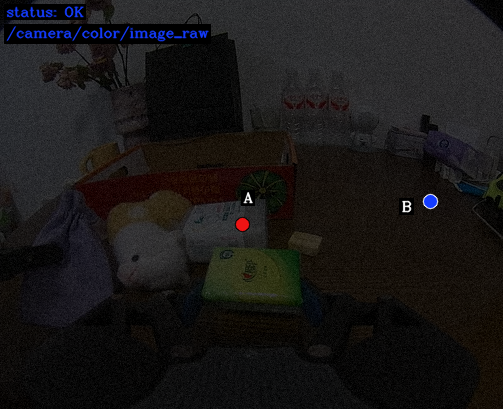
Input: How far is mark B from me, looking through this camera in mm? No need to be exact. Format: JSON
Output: {"value_mm": 315}
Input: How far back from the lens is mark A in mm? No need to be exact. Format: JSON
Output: {"value_mm": 202}
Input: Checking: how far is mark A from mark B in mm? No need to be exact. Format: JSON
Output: {"value_mm": 337}
